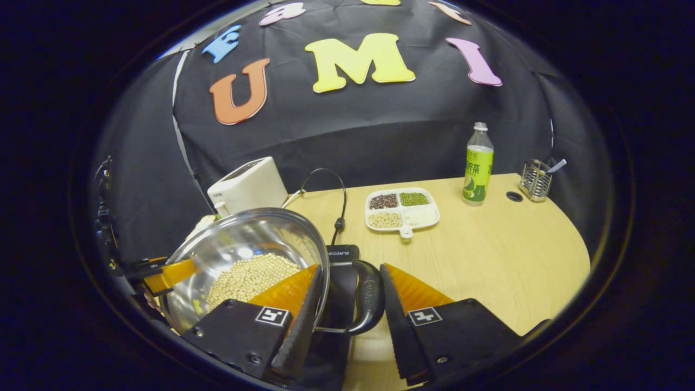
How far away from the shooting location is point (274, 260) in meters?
0.21

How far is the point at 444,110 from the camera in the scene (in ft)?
1.53

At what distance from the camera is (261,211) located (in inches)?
9.27

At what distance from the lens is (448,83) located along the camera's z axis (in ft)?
1.33

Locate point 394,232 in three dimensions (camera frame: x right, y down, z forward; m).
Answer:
(0.091, 0.074, 0.331)

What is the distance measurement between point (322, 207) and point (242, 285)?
1.033ft

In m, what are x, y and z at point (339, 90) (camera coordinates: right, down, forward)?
(-0.032, -0.421, 0.491)

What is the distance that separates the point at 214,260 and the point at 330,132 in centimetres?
54.6

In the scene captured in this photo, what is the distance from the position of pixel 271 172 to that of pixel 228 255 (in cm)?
31.2

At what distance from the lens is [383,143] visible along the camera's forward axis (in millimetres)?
566

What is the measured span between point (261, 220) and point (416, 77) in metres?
0.66

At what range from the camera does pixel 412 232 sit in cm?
32.0

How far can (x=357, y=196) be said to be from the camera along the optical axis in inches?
18.99

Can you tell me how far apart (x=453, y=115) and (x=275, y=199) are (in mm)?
670

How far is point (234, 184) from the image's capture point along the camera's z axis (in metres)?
0.32

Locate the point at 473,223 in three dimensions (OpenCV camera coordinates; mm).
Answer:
(261, 57, 295)

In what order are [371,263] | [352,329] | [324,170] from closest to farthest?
1. [352,329]
2. [371,263]
3. [324,170]

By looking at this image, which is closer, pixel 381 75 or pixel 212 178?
pixel 381 75

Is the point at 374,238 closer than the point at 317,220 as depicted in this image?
Yes

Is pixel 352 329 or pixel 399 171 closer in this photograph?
pixel 352 329

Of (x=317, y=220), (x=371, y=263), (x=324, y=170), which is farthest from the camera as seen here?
(x=324, y=170)

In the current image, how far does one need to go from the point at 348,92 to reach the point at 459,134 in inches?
16.89

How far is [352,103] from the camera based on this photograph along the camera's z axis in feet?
1.68
